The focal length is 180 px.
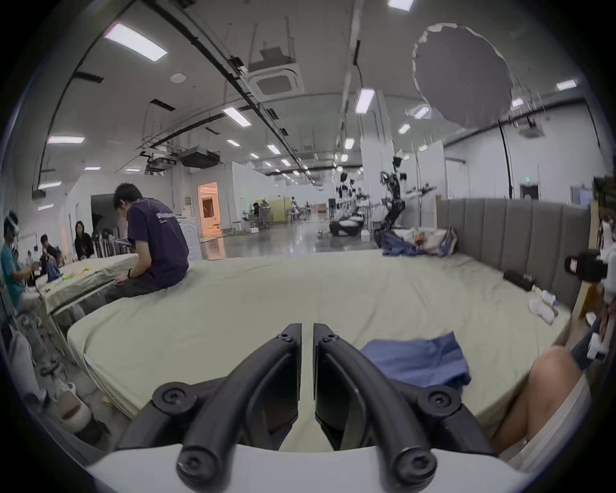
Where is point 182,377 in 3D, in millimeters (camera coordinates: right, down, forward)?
(-272, 281, 265)

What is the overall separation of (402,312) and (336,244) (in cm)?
333.4

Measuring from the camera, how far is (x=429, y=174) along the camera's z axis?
8.551 feet

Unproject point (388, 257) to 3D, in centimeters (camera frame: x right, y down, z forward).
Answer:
(47.5, 5.8, 100.9)

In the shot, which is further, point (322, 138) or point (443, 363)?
point (322, 138)

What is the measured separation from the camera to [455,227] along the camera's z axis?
910mm

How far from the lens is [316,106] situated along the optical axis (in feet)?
18.703

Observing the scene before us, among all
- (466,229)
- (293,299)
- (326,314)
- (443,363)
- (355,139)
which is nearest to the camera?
(443,363)

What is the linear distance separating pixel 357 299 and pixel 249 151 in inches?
331.10

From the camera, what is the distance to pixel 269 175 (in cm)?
769.2

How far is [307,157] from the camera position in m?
7.809

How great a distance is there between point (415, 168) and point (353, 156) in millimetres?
4799

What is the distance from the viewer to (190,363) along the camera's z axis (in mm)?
311

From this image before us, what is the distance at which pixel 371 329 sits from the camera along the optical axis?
0.421m

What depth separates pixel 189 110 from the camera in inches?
149.20

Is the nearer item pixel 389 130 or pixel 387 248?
pixel 387 248

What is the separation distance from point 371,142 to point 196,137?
6775 millimetres

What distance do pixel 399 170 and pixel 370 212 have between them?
1946 millimetres

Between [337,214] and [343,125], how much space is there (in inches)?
181.22

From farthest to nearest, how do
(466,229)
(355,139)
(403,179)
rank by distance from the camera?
(355,139)
(403,179)
(466,229)

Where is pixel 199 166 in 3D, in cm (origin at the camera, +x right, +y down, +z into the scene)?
(-454.0, -340.5, 628.8)

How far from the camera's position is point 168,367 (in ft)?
0.920

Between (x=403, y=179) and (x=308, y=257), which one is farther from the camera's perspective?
(x=403, y=179)
